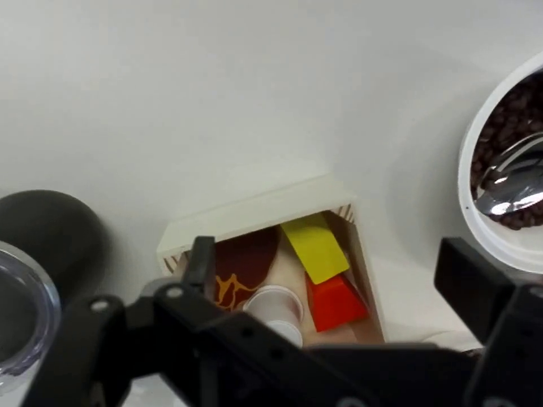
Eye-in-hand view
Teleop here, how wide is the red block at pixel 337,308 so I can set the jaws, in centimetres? around 3.6 centimetres
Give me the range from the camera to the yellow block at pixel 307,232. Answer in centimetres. around 29.9 centimetres
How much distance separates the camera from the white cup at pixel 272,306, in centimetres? around 30.9 centimetres
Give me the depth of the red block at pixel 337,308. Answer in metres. around 0.302 metres
